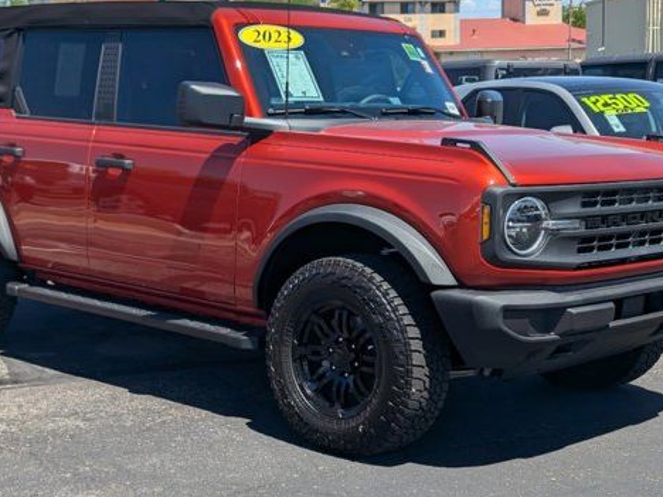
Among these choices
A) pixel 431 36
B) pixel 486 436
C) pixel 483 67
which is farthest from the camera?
pixel 483 67

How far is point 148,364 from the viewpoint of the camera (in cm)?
605

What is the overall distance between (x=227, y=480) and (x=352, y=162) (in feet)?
4.56

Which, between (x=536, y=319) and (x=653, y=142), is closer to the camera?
(x=536, y=319)

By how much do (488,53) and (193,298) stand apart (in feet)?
86.4

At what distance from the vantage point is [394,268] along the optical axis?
173 inches

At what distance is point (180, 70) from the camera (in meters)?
5.37

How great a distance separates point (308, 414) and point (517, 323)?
40.8 inches

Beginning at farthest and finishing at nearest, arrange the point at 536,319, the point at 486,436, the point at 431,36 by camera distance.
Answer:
the point at 431,36 → the point at 486,436 → the point at 536,319

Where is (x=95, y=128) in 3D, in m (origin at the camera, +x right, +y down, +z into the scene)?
(-1.22, -0.62, 5.58)

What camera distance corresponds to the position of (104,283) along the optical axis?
18.5 ft

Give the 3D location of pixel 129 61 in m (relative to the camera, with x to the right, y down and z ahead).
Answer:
(-1.05, -0.97, 5.60)

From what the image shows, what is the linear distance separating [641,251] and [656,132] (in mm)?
4397

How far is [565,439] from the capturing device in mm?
4768

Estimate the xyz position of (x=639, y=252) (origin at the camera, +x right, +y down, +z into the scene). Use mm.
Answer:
(1282, 18, 4511)

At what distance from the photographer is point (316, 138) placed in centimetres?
468

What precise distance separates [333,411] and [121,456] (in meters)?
0.90

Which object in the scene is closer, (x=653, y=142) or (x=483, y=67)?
(x=653, y=142)

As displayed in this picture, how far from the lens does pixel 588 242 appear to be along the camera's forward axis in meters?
4.32

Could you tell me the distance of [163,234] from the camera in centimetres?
516

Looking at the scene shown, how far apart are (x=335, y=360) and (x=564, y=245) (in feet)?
3.51

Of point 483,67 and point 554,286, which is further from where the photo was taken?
point 483,67

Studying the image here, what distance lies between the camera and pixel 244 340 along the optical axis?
4.83 m
